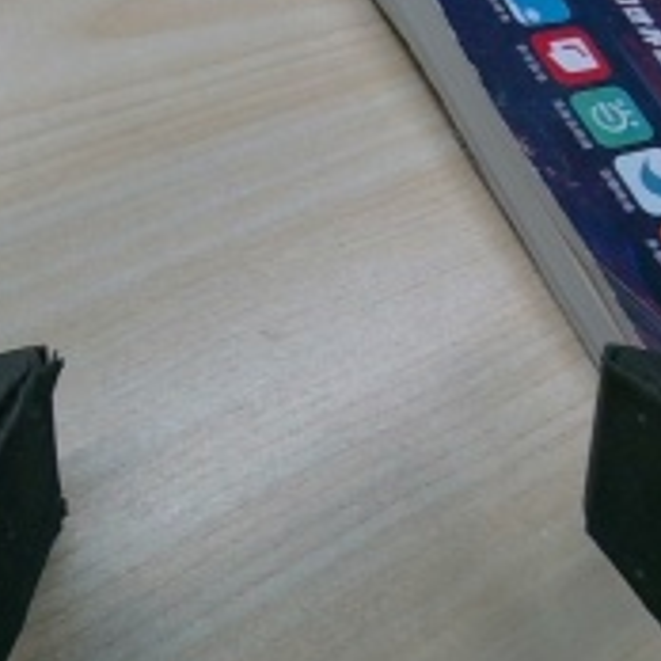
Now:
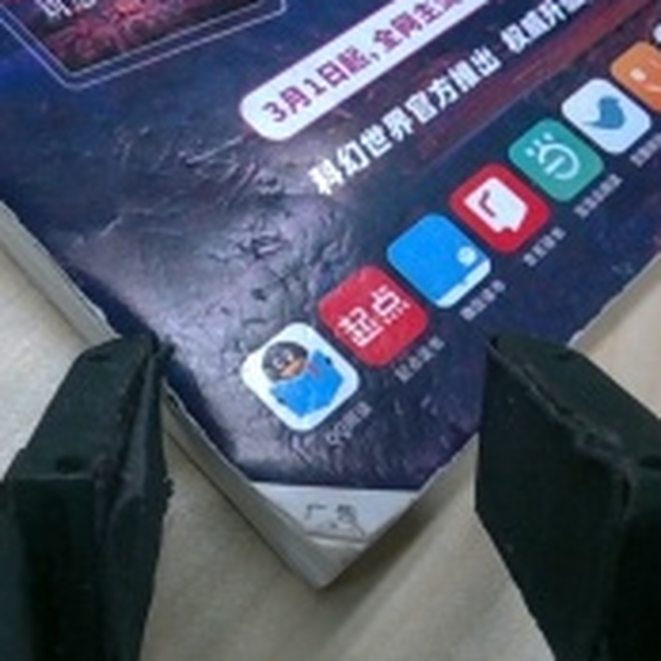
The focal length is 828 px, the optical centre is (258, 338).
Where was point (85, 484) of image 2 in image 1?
on the gripper
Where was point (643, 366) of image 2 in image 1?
out of view
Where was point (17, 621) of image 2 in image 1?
on the gripper
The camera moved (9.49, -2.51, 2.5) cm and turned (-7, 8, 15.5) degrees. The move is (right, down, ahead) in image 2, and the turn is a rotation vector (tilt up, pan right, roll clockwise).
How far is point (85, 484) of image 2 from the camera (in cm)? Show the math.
Match in image 1: it moves with the camera, so can't triangulate
Depth by eye: about 6.5 cm
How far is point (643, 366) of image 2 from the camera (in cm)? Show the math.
Match in image 1: out of view, so can't triangulate
Depth by eye: about 13.4 cm
